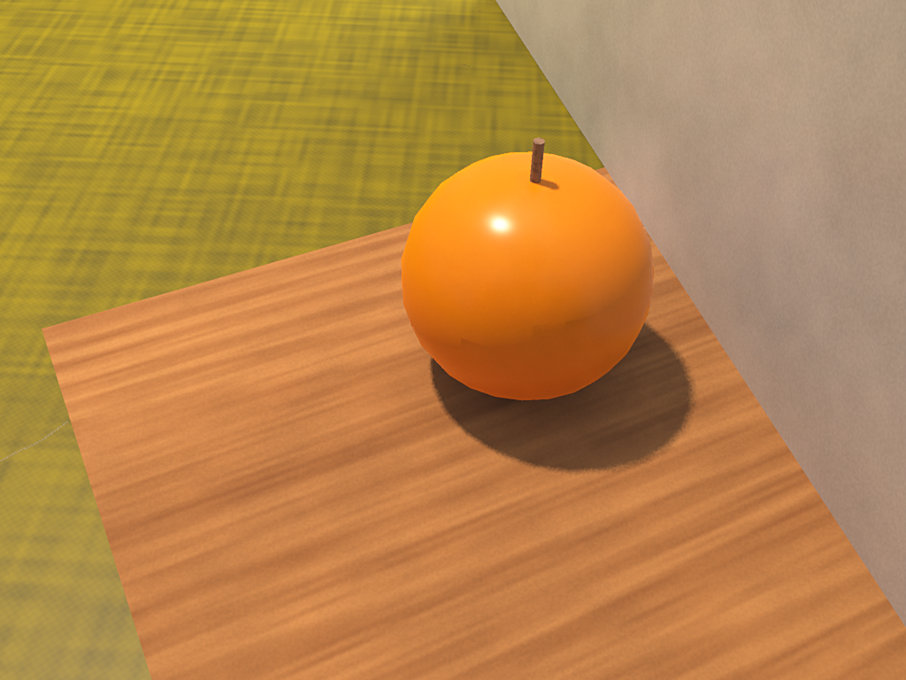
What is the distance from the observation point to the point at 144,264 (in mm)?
287

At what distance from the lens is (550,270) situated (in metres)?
0.21

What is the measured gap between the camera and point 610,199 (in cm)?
22.7

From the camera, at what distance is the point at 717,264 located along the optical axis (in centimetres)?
26.3

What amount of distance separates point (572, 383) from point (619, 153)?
0.11 meters

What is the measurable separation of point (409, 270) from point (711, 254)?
0.09 metres

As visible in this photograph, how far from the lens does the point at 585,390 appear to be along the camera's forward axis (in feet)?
0.84

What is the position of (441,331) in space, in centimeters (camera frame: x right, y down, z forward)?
(-0.3, -0.2, 22.6)

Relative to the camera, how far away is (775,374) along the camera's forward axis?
0.796 feet

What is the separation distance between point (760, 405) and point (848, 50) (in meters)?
0.09

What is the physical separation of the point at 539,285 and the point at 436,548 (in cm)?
6.1

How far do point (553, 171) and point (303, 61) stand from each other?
0.585 feet

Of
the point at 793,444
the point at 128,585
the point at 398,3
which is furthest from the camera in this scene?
the point at 398,3

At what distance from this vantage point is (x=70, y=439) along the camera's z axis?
240 millimetres

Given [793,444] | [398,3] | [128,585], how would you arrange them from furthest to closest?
1. [398,3]
2. [793,444]
3. [128,585]

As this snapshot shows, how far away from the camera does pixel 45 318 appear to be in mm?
270

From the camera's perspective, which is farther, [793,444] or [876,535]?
[793,444]

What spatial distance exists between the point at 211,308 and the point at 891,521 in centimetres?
17.6

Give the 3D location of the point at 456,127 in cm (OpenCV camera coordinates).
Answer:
(0.1, -7.2, 34.4)

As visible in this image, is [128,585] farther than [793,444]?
No

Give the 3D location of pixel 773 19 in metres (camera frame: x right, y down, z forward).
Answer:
(0.070, -0.069, 0.219)

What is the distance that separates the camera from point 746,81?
0.23 metres
